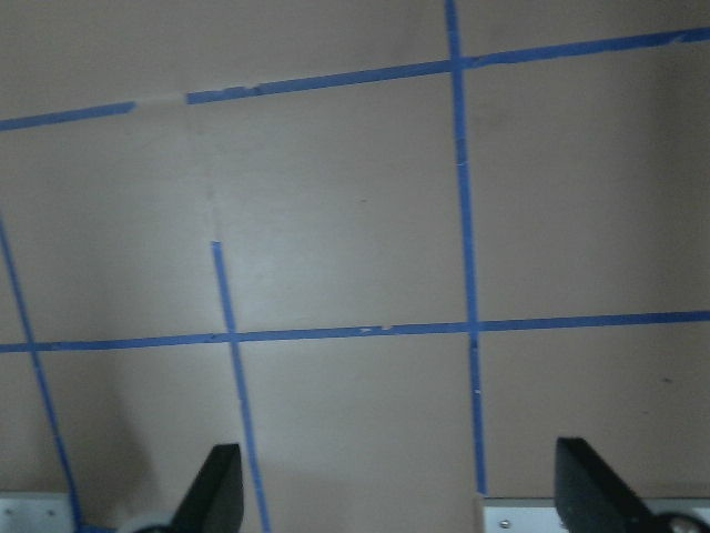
The camera is separated from the spot at pixel (519, 424) by 52 cm.
Relative to the camera, the spot at pixel (503, 79) sits at a depth of 44 cm.
From where the picture was taken, the spot at pixel (596, 505) is about 12 cm away.
The actual distance between the spot at pixel (519, 424) and the spot at pixel (475, 380) is close to 6 cm.
Straight-line distance, the spot at pixel (142, 201) to the spot at pixel (503, 79): 36 cm.
The Euclidean distance from the spot at pixel (210, 433) to the spot at pixel (415, 468) measures 23 cm.
The depth of the spot at pixel (415, 468) is 54 cm.
The photo places the spot at pixel (475, 380) at a depth of 51 cm.
